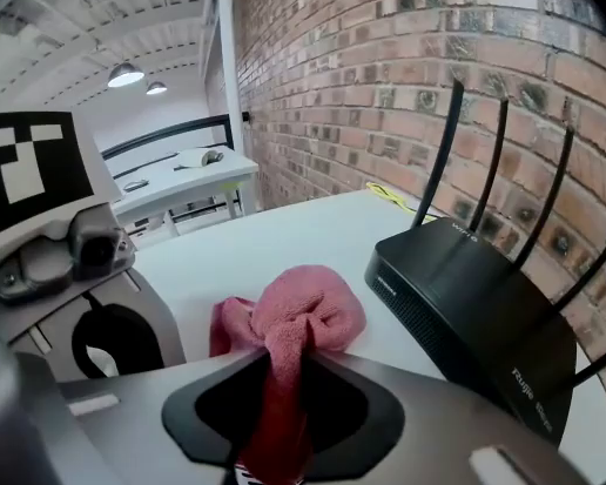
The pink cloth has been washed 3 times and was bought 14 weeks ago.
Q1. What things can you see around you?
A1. Pink cloth, black router, white tables, yellow cable, brick wall, ceiling lamps

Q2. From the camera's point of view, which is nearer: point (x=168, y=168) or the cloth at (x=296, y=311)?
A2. It's the cloth at (x=296, y=311).

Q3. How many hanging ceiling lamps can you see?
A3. You can see two hanging ceiling lamps.

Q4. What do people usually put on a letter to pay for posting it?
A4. A postage stamp

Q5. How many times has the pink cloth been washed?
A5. The pink cloth has been washed 3 times.

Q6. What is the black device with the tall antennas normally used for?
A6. Providing Wi-Fi internet

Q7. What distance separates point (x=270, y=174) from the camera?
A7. It's roughly 1220 mm from the lens.

